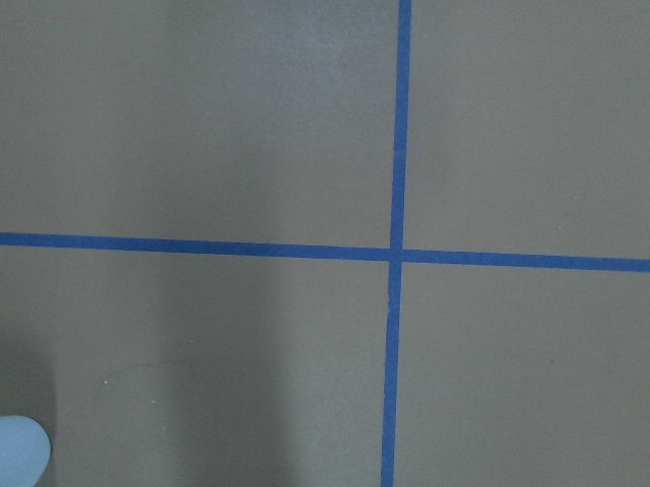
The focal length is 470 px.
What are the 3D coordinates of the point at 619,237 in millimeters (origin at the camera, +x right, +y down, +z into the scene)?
(234, -3, 372)

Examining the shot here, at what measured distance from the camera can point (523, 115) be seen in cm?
37.2

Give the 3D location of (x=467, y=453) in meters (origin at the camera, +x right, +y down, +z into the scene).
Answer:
(0.113, 0.167, 0.370)

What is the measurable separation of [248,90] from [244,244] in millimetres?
121

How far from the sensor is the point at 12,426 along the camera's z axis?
13.43 inches

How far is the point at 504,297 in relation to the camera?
1.217 feet

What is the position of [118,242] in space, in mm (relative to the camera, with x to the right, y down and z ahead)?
(-162, 1, 366)

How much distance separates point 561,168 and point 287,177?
0.712 ft

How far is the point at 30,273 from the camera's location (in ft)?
1.199

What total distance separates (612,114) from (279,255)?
289 millimetres

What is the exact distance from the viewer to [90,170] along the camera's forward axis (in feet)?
1.204

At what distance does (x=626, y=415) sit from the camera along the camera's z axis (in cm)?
37.2

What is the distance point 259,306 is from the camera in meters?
0.369

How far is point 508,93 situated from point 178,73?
262 millimetres

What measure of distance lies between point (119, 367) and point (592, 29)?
0.461 metres

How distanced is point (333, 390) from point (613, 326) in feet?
0.750

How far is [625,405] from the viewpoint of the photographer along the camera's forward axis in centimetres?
37.2

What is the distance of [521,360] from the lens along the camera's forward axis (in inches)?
14.60
